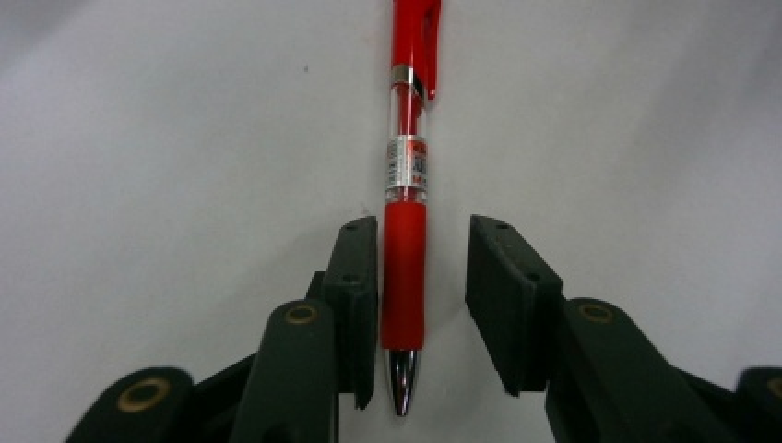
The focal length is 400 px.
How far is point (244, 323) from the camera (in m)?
0.109
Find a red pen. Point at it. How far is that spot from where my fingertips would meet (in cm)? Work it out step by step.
Where the fingertips would meet: pixel (425, 248), depth ≈ 11.4 cm
Red pen: pixel (401, 309), depth ≈ 10.3 cm
Forward = object depth − fingertip depth = 10.3 − 11.4 = -1.1 cm
Right of the fingertips ≈ -0.7 cm
Down from the fingertips ≈ 1.5 cm
Distance = √(forward² + right² + down²) = √((-1.1)² + (-0.7)² + 1.5²) = 2.0 cm
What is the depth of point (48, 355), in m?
0.103
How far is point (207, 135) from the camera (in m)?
0.121
